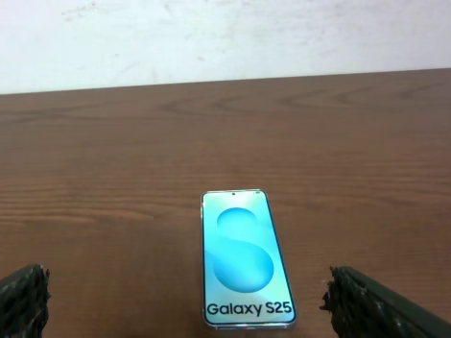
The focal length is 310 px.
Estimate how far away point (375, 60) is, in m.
0.584
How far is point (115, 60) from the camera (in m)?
0.572
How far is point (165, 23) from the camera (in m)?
0.535
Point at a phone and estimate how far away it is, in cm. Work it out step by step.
Pixel: (247, 287)
Opposite edges: (203, 260), (281, 258)
Size in pixels = sqrt((281 - 203)**2 + (260 - 258)**2) = 78 px
True size ~ 6.7 cm
Distance from the camera = focal length * true size / size in pixels = 310 * 6.7 / 78 = 26.6 cm
